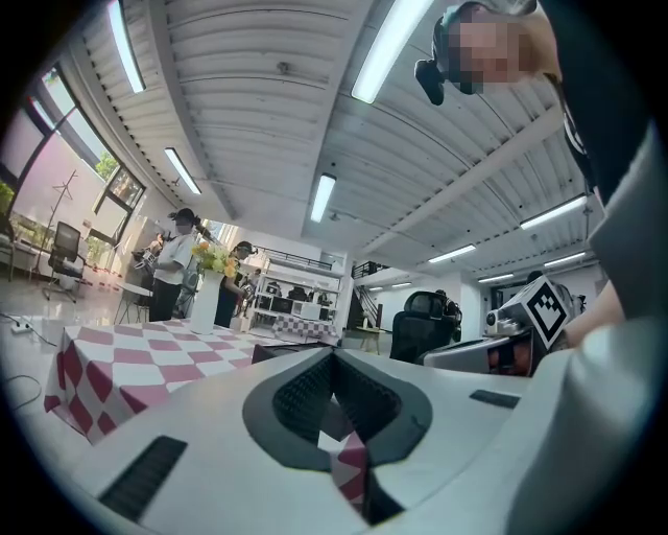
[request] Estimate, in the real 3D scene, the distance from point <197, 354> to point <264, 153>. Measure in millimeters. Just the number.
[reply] 2645
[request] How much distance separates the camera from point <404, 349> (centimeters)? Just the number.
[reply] 94.9
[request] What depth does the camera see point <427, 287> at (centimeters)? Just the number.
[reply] 523.9
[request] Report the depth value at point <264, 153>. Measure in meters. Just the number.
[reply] 1.950
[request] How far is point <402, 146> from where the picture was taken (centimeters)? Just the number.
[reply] 157.3
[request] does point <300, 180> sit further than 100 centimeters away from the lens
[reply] yes
